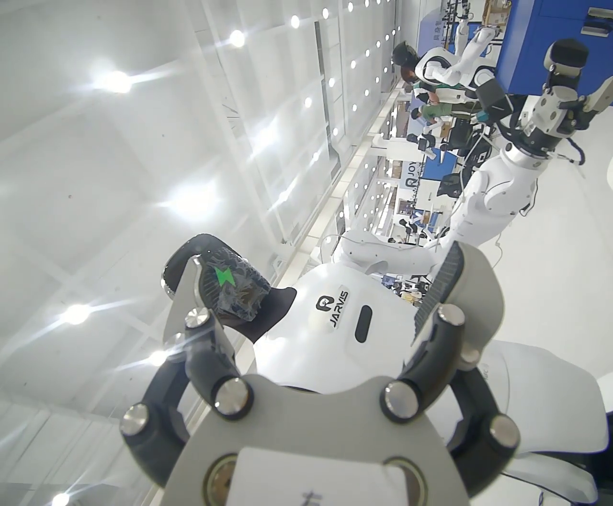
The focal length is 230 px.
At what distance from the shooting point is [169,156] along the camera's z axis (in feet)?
10.227

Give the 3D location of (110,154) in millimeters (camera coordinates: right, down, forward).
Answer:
(-2515, -1070, 2583)

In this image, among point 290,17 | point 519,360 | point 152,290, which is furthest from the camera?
point 290,17

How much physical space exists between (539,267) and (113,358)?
4.959m

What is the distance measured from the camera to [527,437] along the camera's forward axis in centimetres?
33.8

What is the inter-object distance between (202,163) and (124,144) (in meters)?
1.037

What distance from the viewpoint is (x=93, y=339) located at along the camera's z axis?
9.002 ft

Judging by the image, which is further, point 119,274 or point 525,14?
point 119,274

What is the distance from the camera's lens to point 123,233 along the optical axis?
9.413 ft

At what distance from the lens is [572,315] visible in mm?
1230

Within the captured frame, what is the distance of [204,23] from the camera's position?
10.080 feet

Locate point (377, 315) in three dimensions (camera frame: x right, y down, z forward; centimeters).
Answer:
(11.7, 13.7, 43.0)

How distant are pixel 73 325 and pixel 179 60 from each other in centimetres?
370.3

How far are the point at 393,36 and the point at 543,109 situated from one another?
9588 millimetres

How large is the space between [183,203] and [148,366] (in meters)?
2.629

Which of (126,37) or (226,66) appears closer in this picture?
(126,37)

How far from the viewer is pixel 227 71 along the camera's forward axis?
353.3cm

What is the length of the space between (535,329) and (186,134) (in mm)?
4404

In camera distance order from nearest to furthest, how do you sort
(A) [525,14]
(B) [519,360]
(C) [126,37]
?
1. (B) [519,360]
2. (A) [525,14]
3. (C) [126,37]

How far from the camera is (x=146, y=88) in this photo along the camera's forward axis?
2.703 meters

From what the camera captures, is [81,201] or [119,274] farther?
[119,274]

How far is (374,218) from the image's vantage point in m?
6.597

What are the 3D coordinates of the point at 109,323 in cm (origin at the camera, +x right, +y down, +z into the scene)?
(-280.5, 109.4, 286.7)
